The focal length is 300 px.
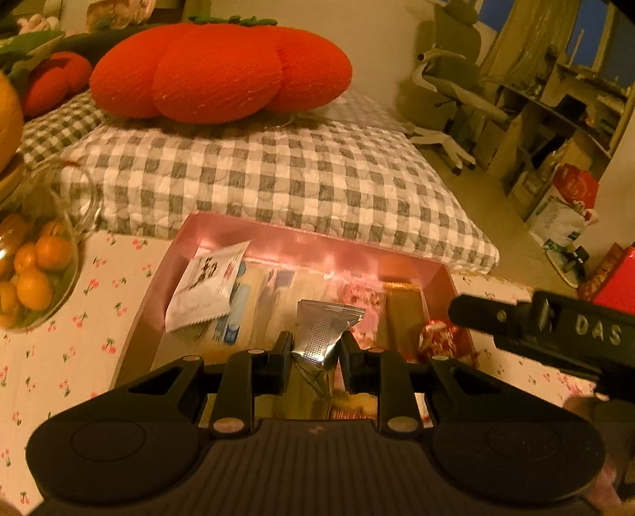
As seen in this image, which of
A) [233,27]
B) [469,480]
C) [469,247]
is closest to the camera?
[469,480]

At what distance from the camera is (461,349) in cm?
22.0

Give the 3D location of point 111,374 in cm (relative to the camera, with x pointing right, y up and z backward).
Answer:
(-15.2, -7.8, -17.2)

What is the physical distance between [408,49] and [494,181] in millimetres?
1114

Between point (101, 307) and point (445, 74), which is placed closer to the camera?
point (101, 307)

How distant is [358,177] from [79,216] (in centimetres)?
30.5

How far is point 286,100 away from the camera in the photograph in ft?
0.95

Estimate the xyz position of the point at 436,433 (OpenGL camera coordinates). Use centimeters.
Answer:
(2.7, -3.6, -5.4)

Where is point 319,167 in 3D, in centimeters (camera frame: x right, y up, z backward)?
(0.5, 10.9, -30.5)

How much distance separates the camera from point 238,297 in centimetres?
21.2

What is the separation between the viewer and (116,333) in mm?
194

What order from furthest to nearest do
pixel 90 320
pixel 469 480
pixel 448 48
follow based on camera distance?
1. pixel 448 48
2. pixel 90 320
3. pixel 469 480

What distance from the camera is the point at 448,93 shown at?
4.252 ft

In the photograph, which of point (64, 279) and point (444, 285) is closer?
point (64, 279)

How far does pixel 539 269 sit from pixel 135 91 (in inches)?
62.07

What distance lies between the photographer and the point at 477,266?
14.43 inches

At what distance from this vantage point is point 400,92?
69.65 inches

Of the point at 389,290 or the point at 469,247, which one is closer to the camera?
the point at 389,290

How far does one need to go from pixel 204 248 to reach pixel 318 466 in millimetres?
256

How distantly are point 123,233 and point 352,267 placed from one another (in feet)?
0.79

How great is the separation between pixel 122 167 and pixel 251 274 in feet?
0.59

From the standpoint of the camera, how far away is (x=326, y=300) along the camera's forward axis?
0.24 m

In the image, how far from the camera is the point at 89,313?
0.20 meters
